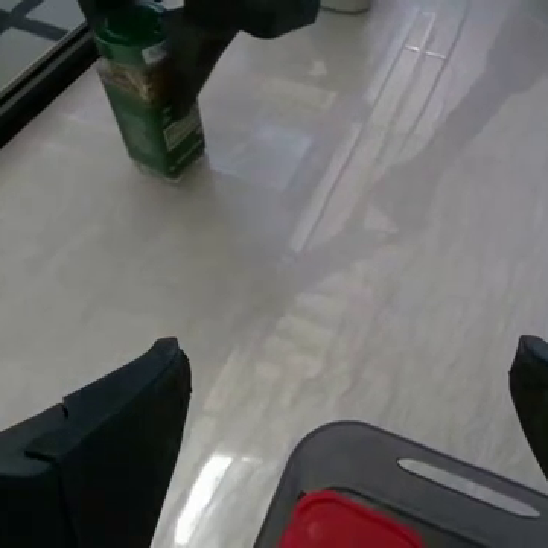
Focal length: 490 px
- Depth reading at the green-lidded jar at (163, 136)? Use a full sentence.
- Seen from the camera, the green-lidded jar lies at a depth of 31.6 cm.
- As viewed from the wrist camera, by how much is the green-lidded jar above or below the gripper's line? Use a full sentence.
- In gripper coordinates, the vertical delta from the gripper's pointing axis to the green-lidded jar is 3.4 cm up.
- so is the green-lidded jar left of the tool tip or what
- yes
